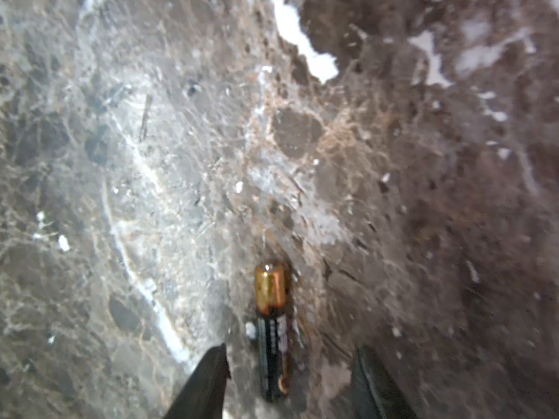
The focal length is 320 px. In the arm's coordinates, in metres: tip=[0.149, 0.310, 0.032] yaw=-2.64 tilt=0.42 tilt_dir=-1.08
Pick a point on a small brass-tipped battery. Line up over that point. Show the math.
Small brass-tipped battery: pixel (269, 272)
Where the gripper would land: (282, 340)
Offset right in the picture ≈ -0.005 m
Offset up in the picture ≈ 0.021 m
Picture right, in the arm's axes = (cos(yaw), sin(yaw)) = (cos(-2.64), sin(-2.64)) = (-0.877, -0.481)
Picture up, in the arm's axes = (-sin(yaw), cos(yaw)) = (0.481, -0.877)
Move = offset right · picture right + offset up · picture up = -0.005 · (-0.877, -0.481) + 0.021 · (0.481, -0.877) = (0.014, -0.016) m
Goal = tip + move = (0.149, 0.310) + (0.014, -0.016) = (0.163, 0.294) m
Length of the move = √(0.014² + (-0.016)²) = 0.021 m
Lined up before moving (within 0.02 m)? 0.021 ≥ 0.02, so no
